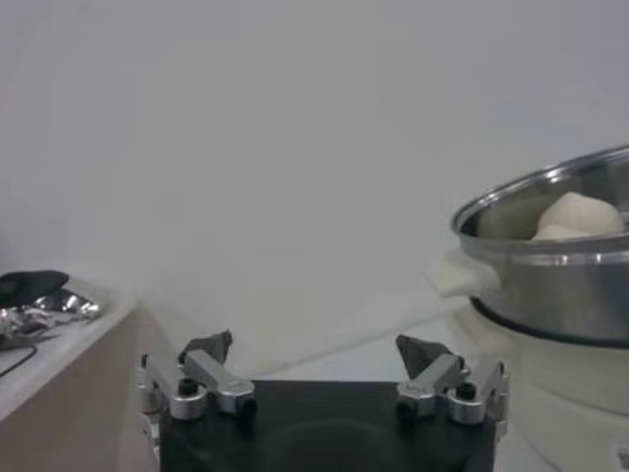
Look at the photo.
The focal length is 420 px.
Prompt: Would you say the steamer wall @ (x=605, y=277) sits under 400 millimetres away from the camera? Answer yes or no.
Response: Yes.

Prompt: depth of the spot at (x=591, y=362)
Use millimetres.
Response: 285 millimetres.

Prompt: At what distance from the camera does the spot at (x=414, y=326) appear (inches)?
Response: 28 inches.

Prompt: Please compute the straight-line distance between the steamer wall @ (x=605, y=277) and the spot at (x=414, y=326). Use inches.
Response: 18 inches.

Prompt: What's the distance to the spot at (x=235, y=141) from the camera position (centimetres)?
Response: 66 centimetres.

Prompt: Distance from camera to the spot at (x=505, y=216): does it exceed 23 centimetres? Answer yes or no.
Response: Yes.

